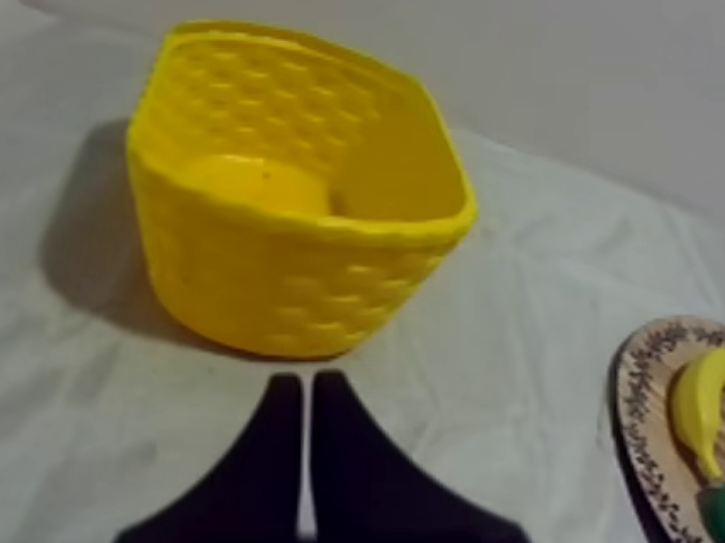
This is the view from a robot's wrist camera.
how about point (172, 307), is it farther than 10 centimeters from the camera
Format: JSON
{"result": true}
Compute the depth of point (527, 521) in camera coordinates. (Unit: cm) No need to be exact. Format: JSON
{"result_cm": 35}
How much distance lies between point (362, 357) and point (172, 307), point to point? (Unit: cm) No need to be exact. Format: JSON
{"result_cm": 12}
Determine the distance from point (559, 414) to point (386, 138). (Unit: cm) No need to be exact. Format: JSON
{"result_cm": 24}
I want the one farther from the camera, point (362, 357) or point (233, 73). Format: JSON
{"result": "point (233, 73)"}
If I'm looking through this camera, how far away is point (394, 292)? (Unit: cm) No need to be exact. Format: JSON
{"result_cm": 36}
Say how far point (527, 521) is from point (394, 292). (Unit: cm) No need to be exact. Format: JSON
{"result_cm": 15}
